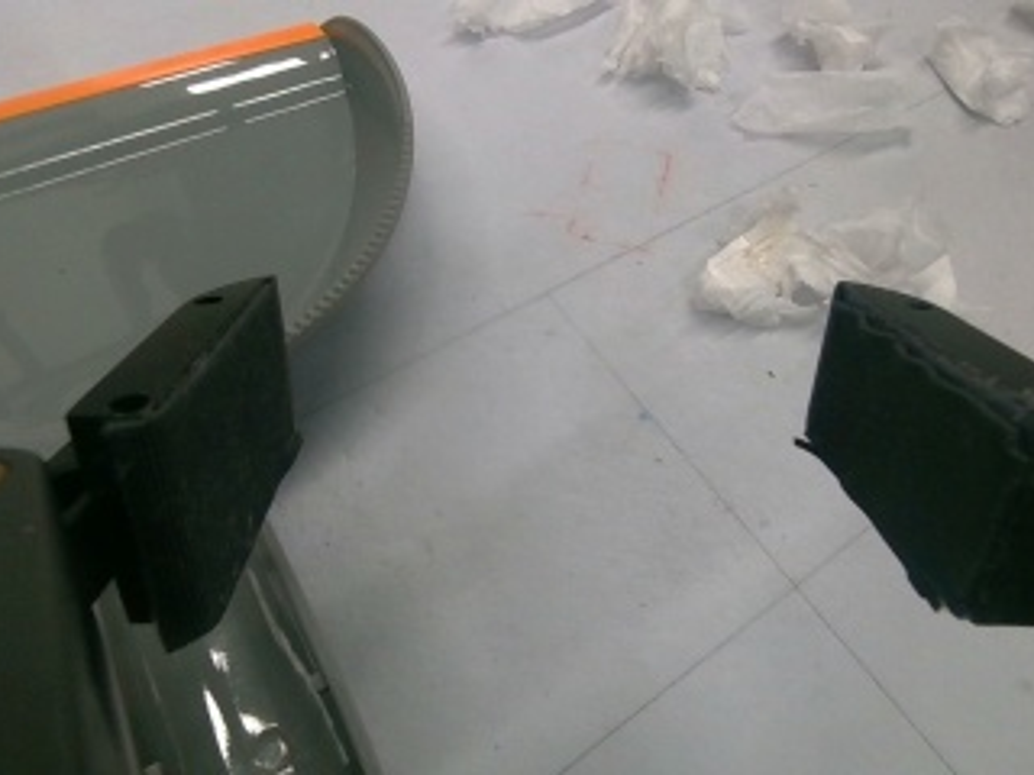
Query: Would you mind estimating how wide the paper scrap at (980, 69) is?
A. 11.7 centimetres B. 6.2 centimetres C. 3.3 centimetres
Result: C
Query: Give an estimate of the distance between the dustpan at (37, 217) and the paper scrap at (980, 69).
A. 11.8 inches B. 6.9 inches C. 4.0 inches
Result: A
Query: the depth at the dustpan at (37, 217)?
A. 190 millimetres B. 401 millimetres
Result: A
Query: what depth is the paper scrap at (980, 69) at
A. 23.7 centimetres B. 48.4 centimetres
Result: A
